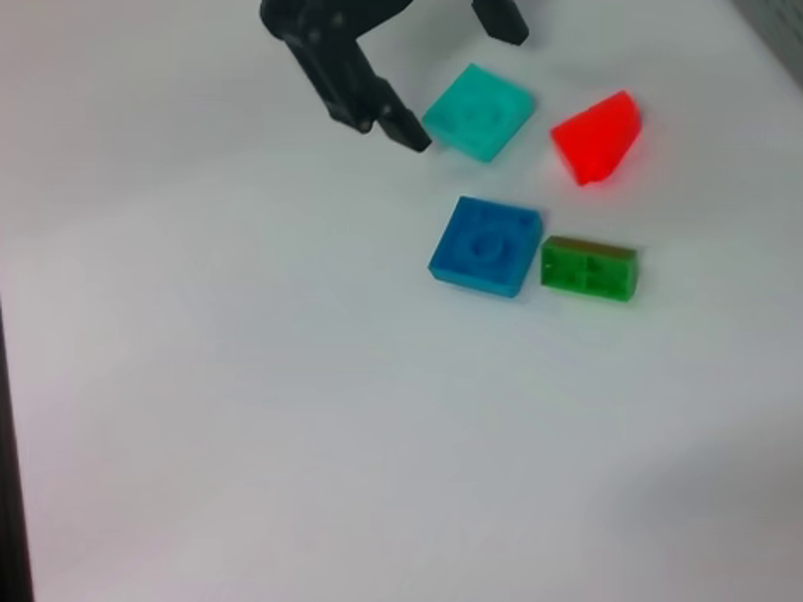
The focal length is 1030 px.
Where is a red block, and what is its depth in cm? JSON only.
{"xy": [594, 141], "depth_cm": 37.1}
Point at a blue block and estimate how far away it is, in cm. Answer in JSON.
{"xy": [489, 244], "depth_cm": 36.4}
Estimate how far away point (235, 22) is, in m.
0.480
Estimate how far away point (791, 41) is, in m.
0.355
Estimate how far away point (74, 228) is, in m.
0.434
